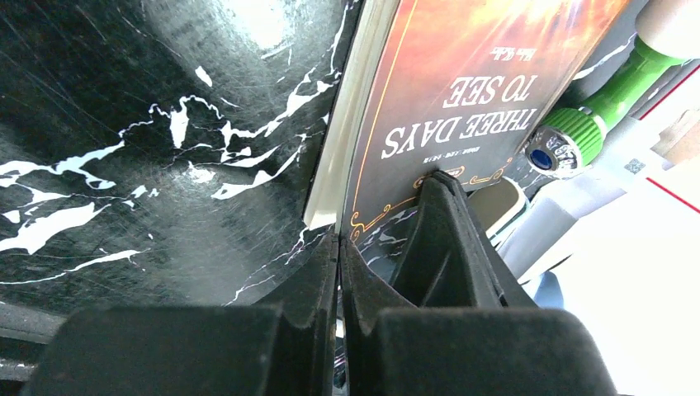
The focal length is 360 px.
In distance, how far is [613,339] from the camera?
31.40 inches

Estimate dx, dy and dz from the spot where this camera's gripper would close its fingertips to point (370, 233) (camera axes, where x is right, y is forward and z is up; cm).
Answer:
(1.6, 4.0, 0.1)

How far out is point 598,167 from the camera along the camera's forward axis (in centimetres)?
31.7

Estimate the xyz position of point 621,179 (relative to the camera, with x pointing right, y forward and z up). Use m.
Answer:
(0.238, 0.301, 0.019)

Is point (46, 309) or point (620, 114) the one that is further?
point (620, 114)

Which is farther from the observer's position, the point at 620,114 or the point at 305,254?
the point at 620,114

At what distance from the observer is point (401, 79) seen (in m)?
0.12

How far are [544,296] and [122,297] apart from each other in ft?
1.63

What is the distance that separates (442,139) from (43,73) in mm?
138

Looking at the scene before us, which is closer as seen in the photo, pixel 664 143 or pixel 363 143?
pixel 363 143

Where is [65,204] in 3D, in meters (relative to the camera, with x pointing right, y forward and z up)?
(-0.077, 0.098, -0.001)

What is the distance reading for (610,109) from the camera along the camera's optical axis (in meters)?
0.21

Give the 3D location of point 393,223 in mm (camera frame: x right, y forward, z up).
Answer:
(30, 215, -14)

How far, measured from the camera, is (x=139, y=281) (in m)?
0.14

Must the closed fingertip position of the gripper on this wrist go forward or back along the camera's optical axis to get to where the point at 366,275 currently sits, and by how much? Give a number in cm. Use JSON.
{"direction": "back", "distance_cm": 5.1}

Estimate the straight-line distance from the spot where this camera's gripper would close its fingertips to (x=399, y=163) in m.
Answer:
0.04

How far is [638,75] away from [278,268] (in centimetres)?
21.7

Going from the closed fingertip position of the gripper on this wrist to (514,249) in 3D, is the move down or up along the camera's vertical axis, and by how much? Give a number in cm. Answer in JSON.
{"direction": "down", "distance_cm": 3.3}

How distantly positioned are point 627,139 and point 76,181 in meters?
0.38

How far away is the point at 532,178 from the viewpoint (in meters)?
0.30

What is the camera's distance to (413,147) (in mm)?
151

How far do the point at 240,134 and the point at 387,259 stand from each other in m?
0.17

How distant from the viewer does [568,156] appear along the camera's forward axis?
0.20 m

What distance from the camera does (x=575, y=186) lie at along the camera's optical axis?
1.128 feet

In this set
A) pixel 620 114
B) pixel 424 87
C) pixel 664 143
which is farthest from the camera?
pixel 664 143

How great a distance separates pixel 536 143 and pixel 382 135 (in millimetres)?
128

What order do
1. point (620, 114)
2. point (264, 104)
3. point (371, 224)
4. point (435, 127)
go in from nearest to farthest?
point (264, 104) < point (435, 127) < point (371, 224) < point (620, 114)
